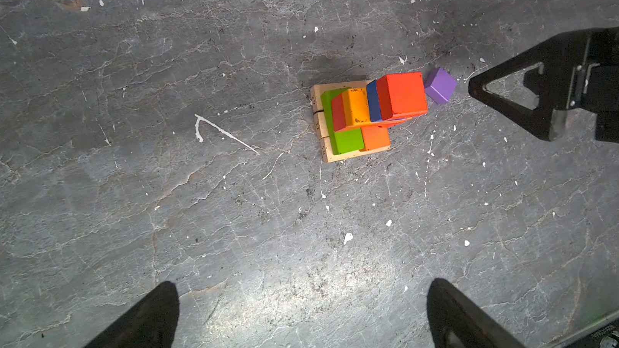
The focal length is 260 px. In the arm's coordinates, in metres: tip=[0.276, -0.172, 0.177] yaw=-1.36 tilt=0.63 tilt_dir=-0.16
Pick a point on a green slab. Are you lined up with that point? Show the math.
Green slab: at (346, 143)
Going straight down, the gripper lands at: (258, 227)
Offset right in the picture ≈ 0.082 m
Offset up in the picture ≈ 0.077 m
Picture right, in the arm's axes = (cos(yaw), sin(yaw)) = (cos(-1.36), sin(-1.36)) = (0.209, -0.978)
Picture up, in the arm's axes = (-sin(yaw), cos(yaw)) = (0.978, 0.209)
Move = offset right * picture right + offset up * picture up = 0.082 * (0.209, -0.978) + 0.077 * (0.978, 0.209) = (0.092, -0.064) m
Goal = tip + move = (0.276, -0.172) + (0.092, -0.064) = (0.368, -0.236) m
Distance to move = sqrt(0.092^2 + (-0.064)^2) = 0.112 m
Lined up (within 0.02 m)? 0.112 >= 0.02, so no
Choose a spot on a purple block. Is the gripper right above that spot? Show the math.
Purple block: at (440, 84)
Going straight down, the gripper lands at: (258, 227)
Offset right in the picture ≈ 0.210 m
Offset up in the picture ≈ 0.147 m
Picture right, in the arm's axes = (cos(yaw), sin(yaw)) = (cos(-1.36), sin(-1.36)) = (0.209, -0.978)
Picture up, in the arm's axes = (-sin(yaw), cos(yaw)) = (0.978, 0.209)
Move = offset right * picture right + offset up * picture up = 0.210 * (0.209, -0.978) + 0.147 * (0.978, 0.209) = (0.188, -0.175) m
Goal = tip + move = (0.276, -0.172) + (0.188, -0.175) = (0.464, -0.347) m
Distance to move = sqrt(0.188^2 + (-0.175)^2) = 0.257 m
Lined up (within 0.02 m)? 0.257 >= 0.02, so no
